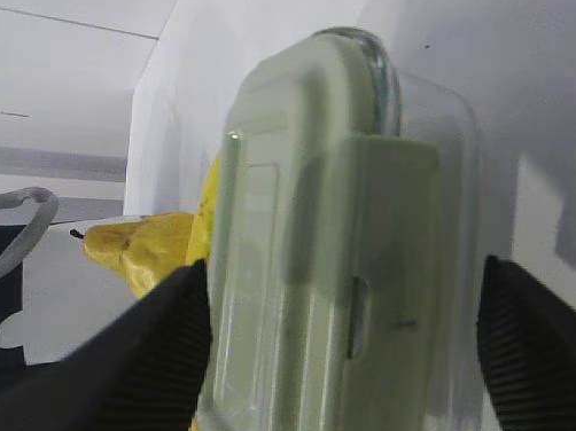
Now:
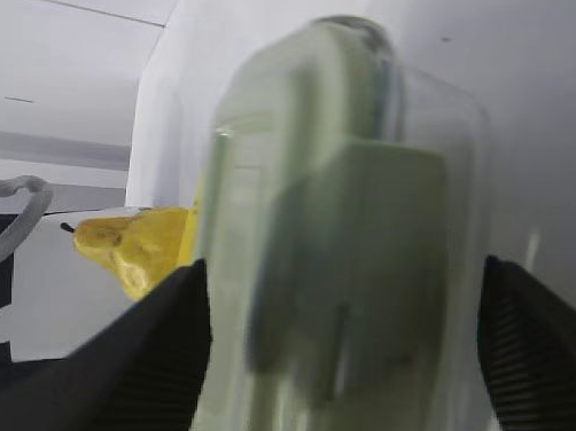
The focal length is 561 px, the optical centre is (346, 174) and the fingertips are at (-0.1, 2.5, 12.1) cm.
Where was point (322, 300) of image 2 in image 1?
[338, 273]
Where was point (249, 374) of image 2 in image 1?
[276, 339]
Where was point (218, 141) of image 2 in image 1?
[231, 143]
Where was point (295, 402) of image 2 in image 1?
[320, 361]
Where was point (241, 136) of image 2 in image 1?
[253, 138]
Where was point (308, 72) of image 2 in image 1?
[314, 78]
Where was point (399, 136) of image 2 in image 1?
[398, 132]
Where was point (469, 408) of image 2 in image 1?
[467, 380]
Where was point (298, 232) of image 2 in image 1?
[311, 219]
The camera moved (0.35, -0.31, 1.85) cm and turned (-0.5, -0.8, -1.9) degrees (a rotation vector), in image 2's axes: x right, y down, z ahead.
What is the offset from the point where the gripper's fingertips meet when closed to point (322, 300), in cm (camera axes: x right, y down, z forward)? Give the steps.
Same point in image 1: (338, 273)
Lens distortion: small
With the camera's turn undone = (338, 273) rotated by (0.5, 0.8, 1.9) degrees = (343, 268)
Parallax in y = 268 - 300 = -32 px
Pixels from centre = 268 - 174 = 94 px
Depth = (focal length * move down - pixels from centre * move ahead) / parallax = (561 * (-0.31) - 94 * 1.85) / (-32) = (-173.91 - 173.9) / (-32) = -347.81 / (-32) = 10.9 cm
Right of the camera = (x - centre x) * depth / focal length = (322 - 346) * 10.9 / 561 = -0.5 cm
Down from the camera = (y - centre y) * depth / focal length = (300 - 174) * 10.9 / 561 = 2.4 cm
From the fingertips = (right, down, depth) - fingertips = (-0.5, 2.4, 10.9) - (-0.1, 2.5, 12.1) = (-0.4, -0.1, -1.2) cm
Between the fingers? yes
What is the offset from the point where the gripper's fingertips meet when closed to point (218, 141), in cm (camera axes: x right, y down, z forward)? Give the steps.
Same point in image 1: (231, 143)
Lens distortion: small
With the camera's turn undone = (231, 143) rotated by (0.5, 0.8, 1.9) degrees = (240, 135)
Parallax in x = 240 - 218 = 22 px
Pixels from centre = 240 - 346 = -106 px
Depth = (focal length * move right - pixels from centre * move ahead) / parallax = (561 * 0.35 - (-106) * 1.85) / 22 = (196.35 - (-196.1)) / 22 = 392.45 / 22 = 17.8 cm
Right of the camera = (x - centre x) * depth / focal length = (218 - 346) * 17.8 / 561 = -4.1 cm
Down from the camera = (y - centre y) * depth / focal length = (141 - 174) * 17.8 / 561 = -1.0 cm
From the fingertips = (right, down, depth) - fingertips = (-4.1, -1.0, 17.8) - (-0.1, 2.5, 12.1) = (-4.0, -3.5, 5.7) cm
Between the fingers? no
